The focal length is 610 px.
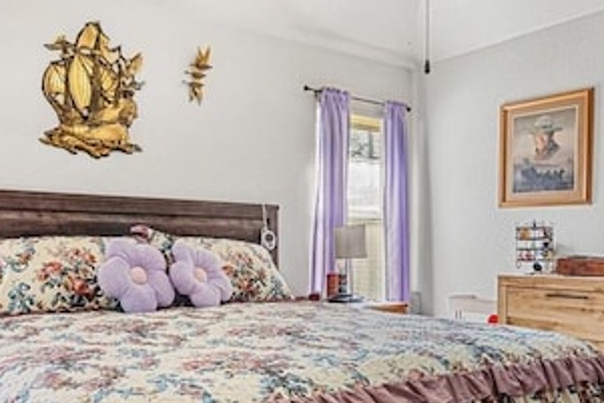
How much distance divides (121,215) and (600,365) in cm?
238

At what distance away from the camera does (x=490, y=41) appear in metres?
4.51

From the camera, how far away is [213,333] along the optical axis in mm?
1930

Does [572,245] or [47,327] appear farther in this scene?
[572,245]

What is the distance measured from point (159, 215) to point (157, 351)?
1.96 m

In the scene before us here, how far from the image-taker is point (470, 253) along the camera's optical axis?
180 inches

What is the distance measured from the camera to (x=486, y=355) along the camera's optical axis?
1748 mm

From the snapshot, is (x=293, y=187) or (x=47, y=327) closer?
(x=47, y=327)

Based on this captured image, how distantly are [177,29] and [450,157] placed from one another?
2.24m

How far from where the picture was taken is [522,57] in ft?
14.3

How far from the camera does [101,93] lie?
3352 mm

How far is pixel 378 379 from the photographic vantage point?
145 cm

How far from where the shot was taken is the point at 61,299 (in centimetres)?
249

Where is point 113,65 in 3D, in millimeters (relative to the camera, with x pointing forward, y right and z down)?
(3411, -1074, -763)

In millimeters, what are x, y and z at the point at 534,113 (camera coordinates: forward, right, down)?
(4258, 1485, -554)

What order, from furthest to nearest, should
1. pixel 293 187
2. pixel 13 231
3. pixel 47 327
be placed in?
pixel 293 187 → pixel 13 231 → pixel 47 327

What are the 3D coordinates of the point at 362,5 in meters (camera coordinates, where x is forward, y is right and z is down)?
(4.17, 0.36, -1.26)

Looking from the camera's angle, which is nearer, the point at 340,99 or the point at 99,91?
the point at 99,91

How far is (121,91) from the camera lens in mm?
3431

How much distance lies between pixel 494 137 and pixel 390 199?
0.82 metres

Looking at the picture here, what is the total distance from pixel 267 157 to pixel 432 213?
1.51 meters

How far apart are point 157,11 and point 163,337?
242 centimetres

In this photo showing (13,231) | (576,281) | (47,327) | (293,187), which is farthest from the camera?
(293,187)
